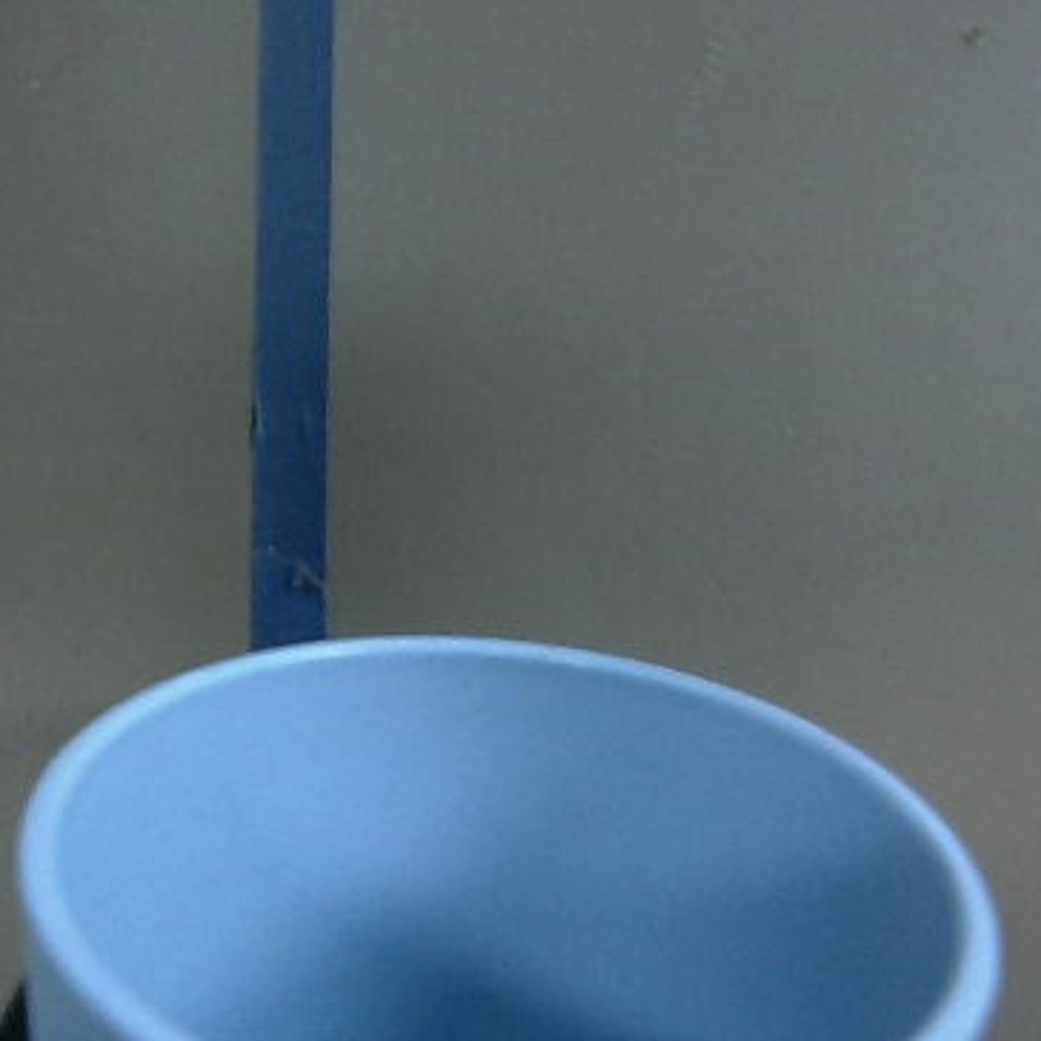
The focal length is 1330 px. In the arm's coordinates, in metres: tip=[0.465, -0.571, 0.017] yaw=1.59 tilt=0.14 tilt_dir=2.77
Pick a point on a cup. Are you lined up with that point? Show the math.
Cup: pixel (398, 910)
Going straight down, the gripper lands at: (442, 986)
Error right in the picture ≈ -0.007 m
Error up in the picture ≈ 0.013 m
Picture right, in the arm's axes = (cos(yaw), sin(yaw)) = (cos(1.59), sin(1.59)) = (-0.019, 1.000)
Picture up, in the arm's axes = (-sin(yaw), cos(yaw)) = (-1.000, -0.019)
Move = error right * picture right + error up * picture up = -0.007 * (-0.019, 1.000) + 0.013 * (-1.000, -0.019) = (-0.013, -0.007) m
Goal = tip + move = (0.465, -0.571) + (-0.013, -0.007) = (0.452, -0.578) m
Length of the move = sqrt((-0.013)^2 + (-0.007)^2) = 0.015 m
Lined up (within 0.02 m)? 0.015 < 0.02, so yes
